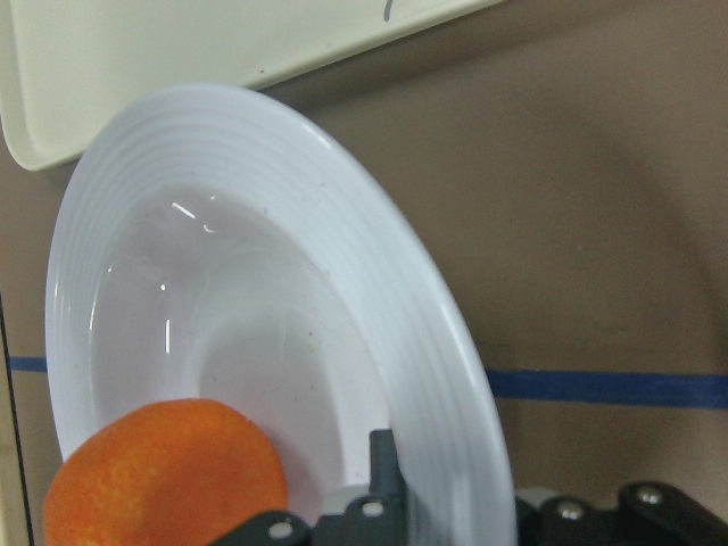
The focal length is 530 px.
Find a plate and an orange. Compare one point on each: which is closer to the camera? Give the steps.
Plate: pixel (233, 264), depth ≈ 18.6 cm
Orange: pixel (180, 471), depth ≈ 15.8 cm
Compare the depths: 15.8 < 18.6
Closer to the camera: orange
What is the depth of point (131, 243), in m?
0.200
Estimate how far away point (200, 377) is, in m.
0.216
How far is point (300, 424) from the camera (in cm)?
18.5
